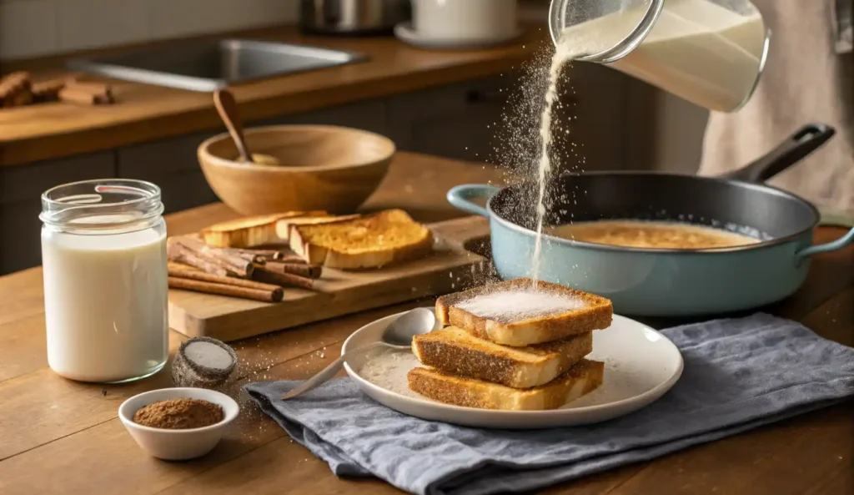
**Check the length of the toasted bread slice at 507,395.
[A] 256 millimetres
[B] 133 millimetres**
[B]

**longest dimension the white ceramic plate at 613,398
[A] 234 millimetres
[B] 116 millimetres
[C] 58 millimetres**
[A]

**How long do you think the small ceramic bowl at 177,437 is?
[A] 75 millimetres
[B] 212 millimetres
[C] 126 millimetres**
[A]

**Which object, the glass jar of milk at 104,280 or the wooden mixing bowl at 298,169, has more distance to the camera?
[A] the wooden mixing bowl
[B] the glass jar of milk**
[A]

